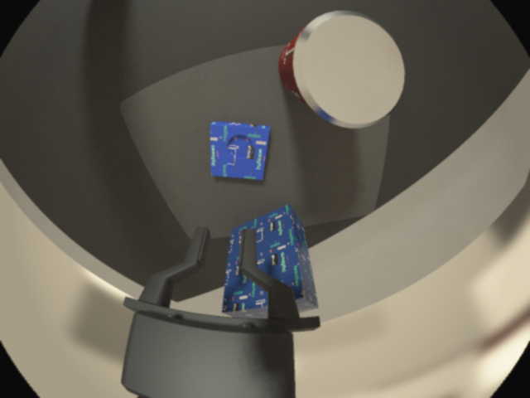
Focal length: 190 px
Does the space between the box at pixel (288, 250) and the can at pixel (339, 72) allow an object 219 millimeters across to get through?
no
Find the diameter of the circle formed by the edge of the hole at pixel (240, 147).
roughly 31 millimeters
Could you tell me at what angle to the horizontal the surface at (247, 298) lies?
roughly 90 deg
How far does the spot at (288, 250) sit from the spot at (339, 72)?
roughly 191 millimeters
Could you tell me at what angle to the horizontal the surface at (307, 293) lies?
roughly 90 deg
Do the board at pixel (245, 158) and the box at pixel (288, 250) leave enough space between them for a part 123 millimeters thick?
no
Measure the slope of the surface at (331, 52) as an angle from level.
roughly 0 deg
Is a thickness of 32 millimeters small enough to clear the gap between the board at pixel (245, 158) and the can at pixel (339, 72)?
yes
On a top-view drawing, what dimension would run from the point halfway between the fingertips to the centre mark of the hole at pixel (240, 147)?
roughly 7 millimeters
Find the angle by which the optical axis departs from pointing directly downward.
roughly 39 deg
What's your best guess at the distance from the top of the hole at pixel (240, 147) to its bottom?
roughly 4 millimeters
